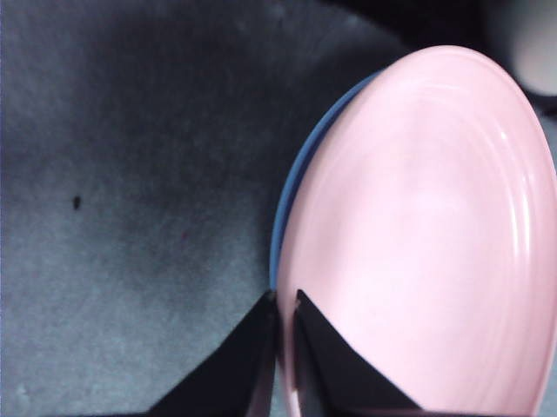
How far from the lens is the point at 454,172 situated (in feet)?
0.615

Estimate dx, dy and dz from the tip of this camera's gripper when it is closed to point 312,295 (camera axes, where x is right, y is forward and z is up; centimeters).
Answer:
(0.8, 1.2, 0.0)

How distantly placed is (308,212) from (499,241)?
154 mm

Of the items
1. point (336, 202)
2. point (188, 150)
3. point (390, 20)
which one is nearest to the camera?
point (336, 202)

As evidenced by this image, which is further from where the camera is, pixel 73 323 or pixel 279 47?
pixel 279 47

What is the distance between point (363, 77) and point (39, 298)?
0.593 feet

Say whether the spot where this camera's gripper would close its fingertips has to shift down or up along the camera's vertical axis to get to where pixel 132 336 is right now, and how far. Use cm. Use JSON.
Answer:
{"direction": "down", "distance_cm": 2.3}

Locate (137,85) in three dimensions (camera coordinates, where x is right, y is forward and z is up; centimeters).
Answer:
(-6.0, 16.2, 5.1)

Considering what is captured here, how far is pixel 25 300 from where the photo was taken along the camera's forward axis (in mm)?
147

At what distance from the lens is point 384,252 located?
162mm

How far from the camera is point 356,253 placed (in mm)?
153

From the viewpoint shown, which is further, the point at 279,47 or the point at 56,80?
the point at 279,47

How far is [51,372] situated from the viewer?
0.151m

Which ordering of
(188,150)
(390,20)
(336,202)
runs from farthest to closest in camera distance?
1. (390,20)
2. (188,150)
3. (336,202)

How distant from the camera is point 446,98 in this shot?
17.1 centimetres

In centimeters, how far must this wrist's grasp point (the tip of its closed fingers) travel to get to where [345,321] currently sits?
3.6

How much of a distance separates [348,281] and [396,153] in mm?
56

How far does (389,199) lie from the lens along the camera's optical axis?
0.532ft

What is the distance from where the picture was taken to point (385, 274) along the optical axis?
0.164 metres

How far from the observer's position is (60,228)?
15.1 centimetres

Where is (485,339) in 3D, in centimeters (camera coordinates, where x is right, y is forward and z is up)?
(10.8, 21.5, -7.1)

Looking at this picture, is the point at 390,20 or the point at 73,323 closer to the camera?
the point at 73,323

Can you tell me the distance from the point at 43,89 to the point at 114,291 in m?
0.082

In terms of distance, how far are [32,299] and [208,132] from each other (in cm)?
9.5

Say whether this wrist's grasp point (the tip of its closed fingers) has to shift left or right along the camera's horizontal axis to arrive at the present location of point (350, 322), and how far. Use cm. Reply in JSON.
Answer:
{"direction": "right", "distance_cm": 2.4}

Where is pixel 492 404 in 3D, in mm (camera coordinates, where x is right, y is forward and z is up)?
(111, 213, -105)

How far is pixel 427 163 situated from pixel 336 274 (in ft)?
0.226
